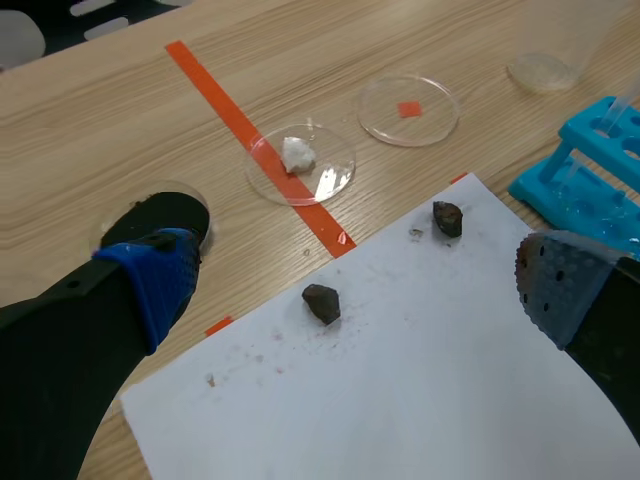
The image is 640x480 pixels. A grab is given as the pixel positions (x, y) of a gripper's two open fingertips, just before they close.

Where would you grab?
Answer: [[297, 322], [347, 286]]

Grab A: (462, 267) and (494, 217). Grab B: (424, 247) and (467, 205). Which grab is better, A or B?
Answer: B

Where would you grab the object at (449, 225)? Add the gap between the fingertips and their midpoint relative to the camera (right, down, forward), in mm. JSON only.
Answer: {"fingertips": [[401, 227], [487, 222]], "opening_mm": 64, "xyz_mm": [89, -17, 290]}

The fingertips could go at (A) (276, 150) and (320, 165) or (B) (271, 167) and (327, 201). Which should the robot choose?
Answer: A

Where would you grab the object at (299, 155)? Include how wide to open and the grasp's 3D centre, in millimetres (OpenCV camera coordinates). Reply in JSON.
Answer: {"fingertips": [[269, 161], [327, 155]], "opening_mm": 49, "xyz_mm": [-21, -75, 330]}

